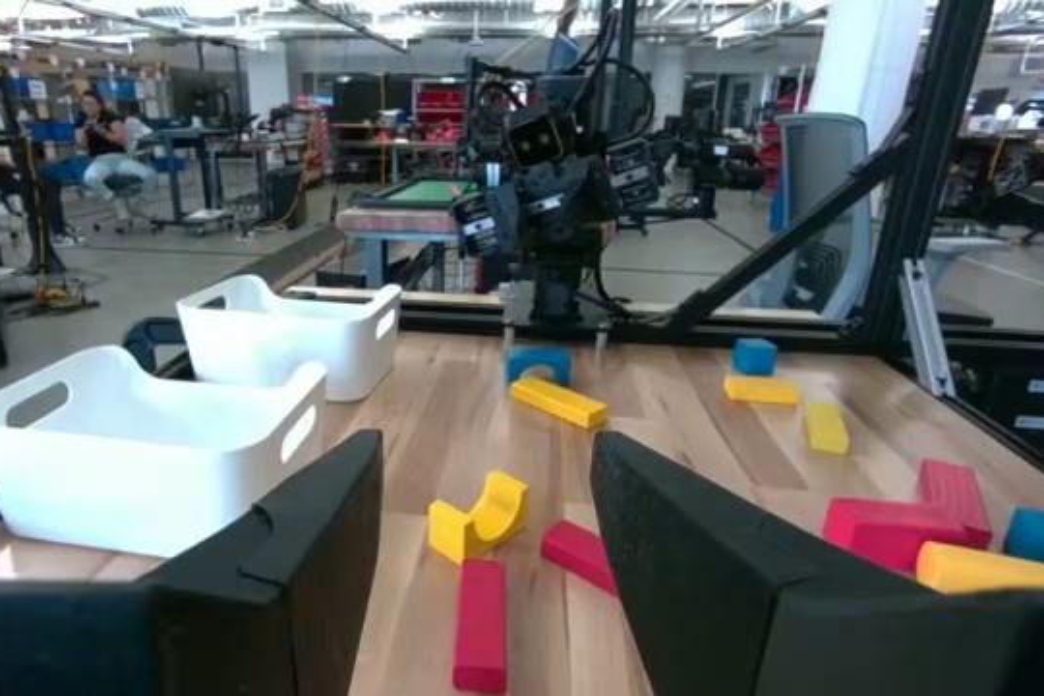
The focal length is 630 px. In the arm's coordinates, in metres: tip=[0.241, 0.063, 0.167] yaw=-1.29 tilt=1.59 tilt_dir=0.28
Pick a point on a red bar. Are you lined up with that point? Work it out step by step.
Red bar: at (950, 492)
Going straight down, the gripper lands: below the picture
Offset right in the picture ≈ 0.305 m
Offset up in the picture ≈ 0.242 m
Picture right, in the arm's axes = (cos(yaw), sin(yaw)) = (cos(-1.29), sin(-1.29)) = (0.277, -0.961)
Picture up, in the arm's axes = (-sin(yaw), cos(yaw)) = (0.961, 0.277)
Move = offset right × picture right + offset up × picture up = 0.305 × (0.277, -0.961) + 0.242 × (0.961, 0.277) = (0.317, -0.226) m
Goal = tip + move = (0.241, 0.063) + (0.317, -0.226) = (0.558, -0.163) m
Length of the move = √(0.317² + (-0.226)²) = 0.389 m
Lined up (within 0.02 m)? 0.389 ≥ 0.02, so no
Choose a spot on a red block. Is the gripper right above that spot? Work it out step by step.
Red block: at (482, 582)
Going straight down, the gripper lands: below the picture
Offset right in the picture ≈ 0.010 m
Offset up in the picture ≈ 0.176 m
Picture right, in the arm's axes = (cos(yaw), sin(yaw)) = (cos(-1.29), sin(-1.29)) = (0.277, -0.961)
Picture up, in the arm's axes = (-sin(yaw), cos(yaw)) = (0.961, 0.277)
Move = offset right × picture right + offset up × picture up = 0.010 × (0.277, -0.961) + 0.176 × (0.961, 0.277) = (0.172, 0.039) m
Goal = tip + move = (0.241, 0.063) + (0.172, 0.039) = (0.413, 0.102) m
Length of the move = √(0.172² + 0.039²) = 0.176 m
Lined up (within 0.02 m)? 0.176 ≥ 0.02, so no
